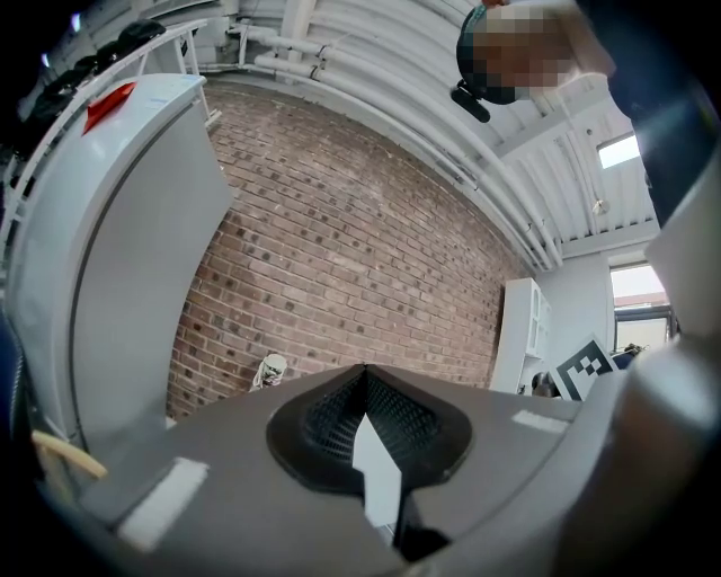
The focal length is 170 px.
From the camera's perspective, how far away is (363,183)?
36.74 inches

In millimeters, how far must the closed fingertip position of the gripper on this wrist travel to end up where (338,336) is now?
718

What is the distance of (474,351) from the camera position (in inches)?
45.33

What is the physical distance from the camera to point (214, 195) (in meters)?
0.463

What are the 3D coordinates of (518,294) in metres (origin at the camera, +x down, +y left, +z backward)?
(0.095, -1.370, -1.172)

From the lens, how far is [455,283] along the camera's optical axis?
1125 mm

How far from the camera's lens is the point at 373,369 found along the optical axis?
3.90 inches

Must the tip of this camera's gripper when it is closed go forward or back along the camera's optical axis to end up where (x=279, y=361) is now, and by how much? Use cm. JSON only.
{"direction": "forward", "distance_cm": 49.2}

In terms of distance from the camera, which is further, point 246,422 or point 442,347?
point 442,347

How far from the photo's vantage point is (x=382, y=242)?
36.76 inches

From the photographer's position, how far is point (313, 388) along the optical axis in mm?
77

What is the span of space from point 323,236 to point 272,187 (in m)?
0.372

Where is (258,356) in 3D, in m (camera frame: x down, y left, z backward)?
(0.319, 0.447, -0.649)

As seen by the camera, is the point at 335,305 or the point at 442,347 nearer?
the point at 335,305

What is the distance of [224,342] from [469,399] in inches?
33.74

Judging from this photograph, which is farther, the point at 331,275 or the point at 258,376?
the point at 331,275

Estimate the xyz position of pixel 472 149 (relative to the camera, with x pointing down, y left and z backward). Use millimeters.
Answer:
(-976, -808, -913)

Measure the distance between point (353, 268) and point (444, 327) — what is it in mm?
718

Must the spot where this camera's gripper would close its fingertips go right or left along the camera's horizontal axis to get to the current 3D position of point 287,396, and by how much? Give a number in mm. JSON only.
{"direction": "left", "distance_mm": 42}

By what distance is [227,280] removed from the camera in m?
0.633

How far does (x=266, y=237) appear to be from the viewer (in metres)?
0.714

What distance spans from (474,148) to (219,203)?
1.528 metres

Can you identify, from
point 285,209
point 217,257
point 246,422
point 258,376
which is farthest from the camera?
point 285,209

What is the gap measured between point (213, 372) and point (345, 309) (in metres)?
0.681

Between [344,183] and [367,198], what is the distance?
0.163m

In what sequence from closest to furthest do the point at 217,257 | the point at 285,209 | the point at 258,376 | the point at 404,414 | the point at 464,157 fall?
the point at 404,414, the point at 258,376, the point at 217,257, the point at 285,209, the point at 464,157

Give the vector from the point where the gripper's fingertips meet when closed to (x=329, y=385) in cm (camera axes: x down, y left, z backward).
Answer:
(0.0, 2.4, 3.0)
